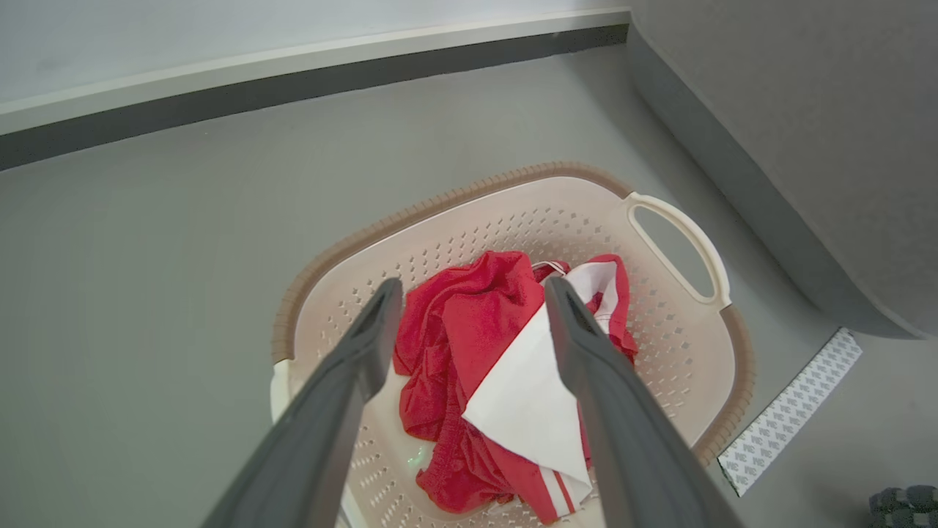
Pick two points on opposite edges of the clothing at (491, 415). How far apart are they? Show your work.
Real span: about 19.1 cm
Edges: (475, 261), (501, 501)
Apparent span = sqrt((501 - 475)^2 + (501 - 261)^2) = 241 px
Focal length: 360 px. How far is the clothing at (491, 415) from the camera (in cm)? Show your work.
Distance from the camera = focal length * real span / apparent span = 360 * 19.1 / 241 = 28.5 cm
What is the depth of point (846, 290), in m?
0.367
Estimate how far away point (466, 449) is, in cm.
27.5
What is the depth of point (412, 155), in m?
0.431
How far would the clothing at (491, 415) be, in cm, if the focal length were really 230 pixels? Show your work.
Distance from the camera = focal length * real span / apparent span = 230 * 19.1 / 241 = 18.2 cm
